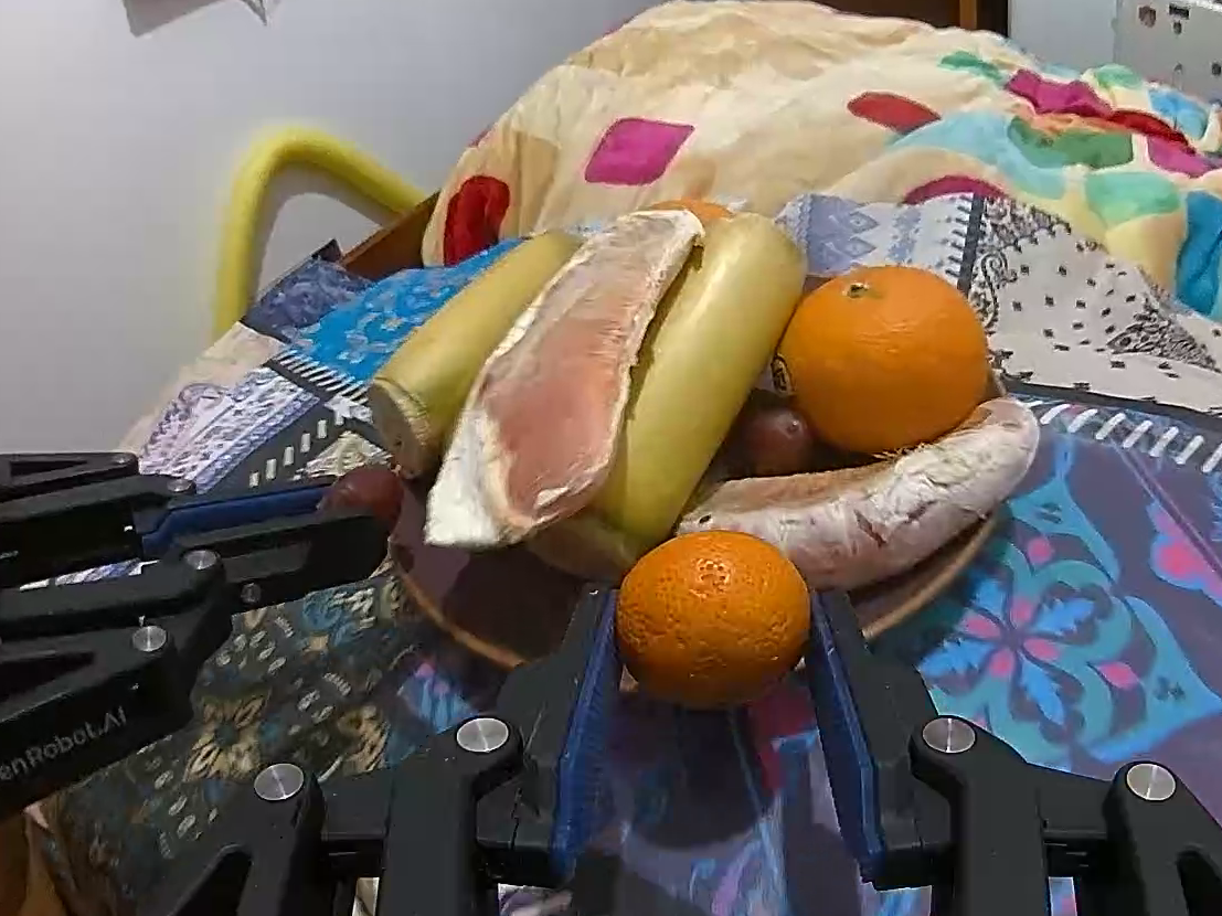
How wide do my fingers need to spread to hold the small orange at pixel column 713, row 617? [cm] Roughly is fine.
3 centimetres, roughly.
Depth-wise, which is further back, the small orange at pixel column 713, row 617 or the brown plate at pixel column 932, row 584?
The more distant is the brown plate.
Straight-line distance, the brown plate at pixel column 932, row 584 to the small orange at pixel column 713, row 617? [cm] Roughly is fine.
It comes to 6 centimetres.
